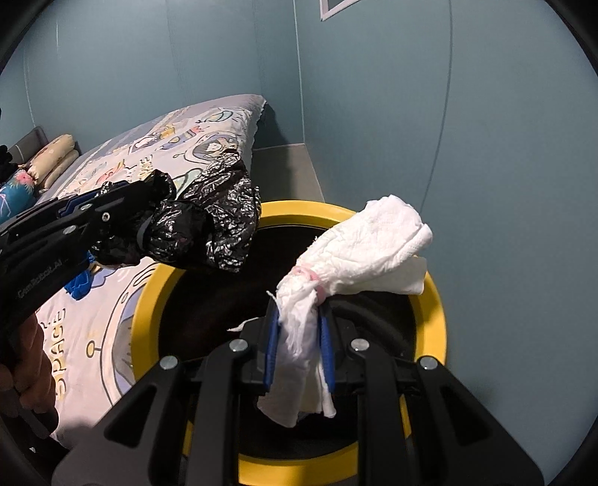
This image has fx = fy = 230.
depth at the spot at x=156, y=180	12.7 cm.
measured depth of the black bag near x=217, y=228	11.7 cm.
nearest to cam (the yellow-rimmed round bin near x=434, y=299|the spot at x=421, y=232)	The spot at x=421, y=232.
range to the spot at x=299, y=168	139.8 cm.
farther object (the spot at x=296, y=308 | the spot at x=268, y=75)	The spot at x=268, y=75.
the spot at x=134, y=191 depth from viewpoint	11.0 cm.
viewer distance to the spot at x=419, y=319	16.3 cm.
